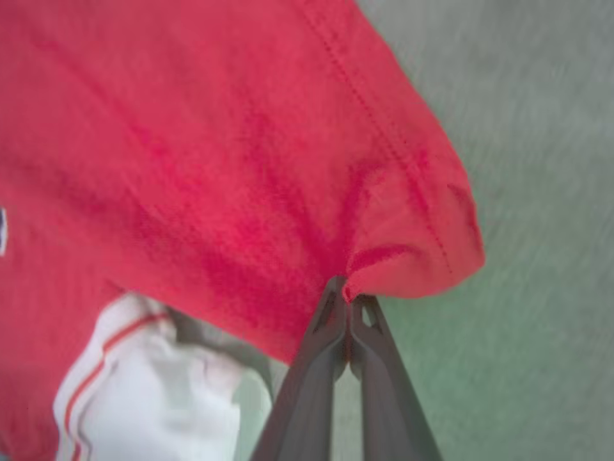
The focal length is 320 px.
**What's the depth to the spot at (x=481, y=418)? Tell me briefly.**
Its depth is about 14.0 cm.

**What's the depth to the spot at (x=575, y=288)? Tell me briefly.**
Its depth is about 12.2 cm.

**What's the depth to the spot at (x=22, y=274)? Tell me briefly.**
Its depth is about 17.6 cm.

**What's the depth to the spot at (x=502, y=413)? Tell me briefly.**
Its depth is about 13.7 cm.

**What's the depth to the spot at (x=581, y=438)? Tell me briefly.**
Its depth is about 13.1 cm.

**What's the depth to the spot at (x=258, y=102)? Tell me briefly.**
Its depth is about 12.2 cm.

